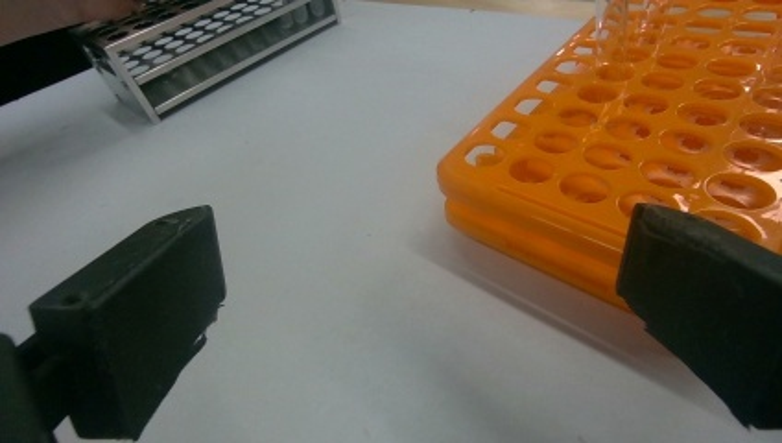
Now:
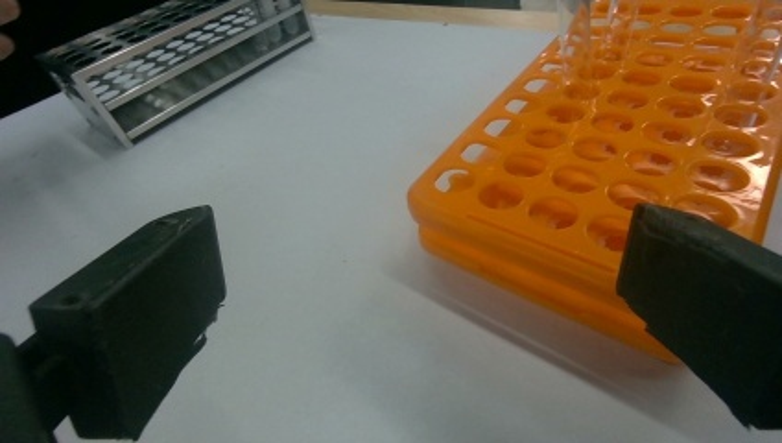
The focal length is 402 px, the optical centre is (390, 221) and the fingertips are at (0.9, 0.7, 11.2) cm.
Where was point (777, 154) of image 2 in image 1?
out of view
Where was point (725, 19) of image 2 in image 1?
[766, 5]
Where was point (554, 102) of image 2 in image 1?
[586, 83]
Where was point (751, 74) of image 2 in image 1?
out of view
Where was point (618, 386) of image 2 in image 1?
[643, 363]
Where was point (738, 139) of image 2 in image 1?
[777, 121]
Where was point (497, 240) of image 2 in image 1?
[527, 213]
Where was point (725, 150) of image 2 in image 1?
[764, 131]
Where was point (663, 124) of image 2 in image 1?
[699, 106]
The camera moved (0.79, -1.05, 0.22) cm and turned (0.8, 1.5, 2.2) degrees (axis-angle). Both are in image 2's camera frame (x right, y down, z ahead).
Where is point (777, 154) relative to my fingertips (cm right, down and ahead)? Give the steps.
Match in image 1: out of view, so can't triangulate
Depth ≈ 15.7 cm
Right of the camera = (x - centre x) · depth / focal length = (777 - 390) · 15.7 / 402 = 15.1 cm
Down from the camera = (y - centre y) · depth / focal length = (154 - 221) · 15.7 / 402 = -2.6 cm
Offset = (right, down, depth) - fingertips = (15.1, -2.6, 15.7) - (0.9, 0.7, 11.2) = (14.2, -3.3, 4.5) cm
Would closing now pinch that exact spot? no
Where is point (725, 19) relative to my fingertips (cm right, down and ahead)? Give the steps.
Match in image 1: (766, 5)
Lens distortion: small
With the camera's turn undone = (766, 5) rotated by (-0.8, -1.5, -2.2) degrees = (736, 3)
Parallax in y = 3 - 19 = -16 px
Pixels from centre = 3 - 221 = -218 px
Depth = (focal length · move down - pixels from centre · move ahead) / parallax = (402 · (-1.05) - (-218) · 0.22) / (-16) = (-422.1 - (-47.96)) / (-16) = -374.14 / (-16) = 23.4 cm
Right of the camera ≈ 19.7 cm
Down from the camera ≈ -11.8 cm
Offset = (right, down, depth) - fingertips = (19.7, -11.8, 23.4) - (0.9, 0.7, 11.2) = (18.8, -12.5, 12.2) cm
Would closing now pinch that exact spot? no
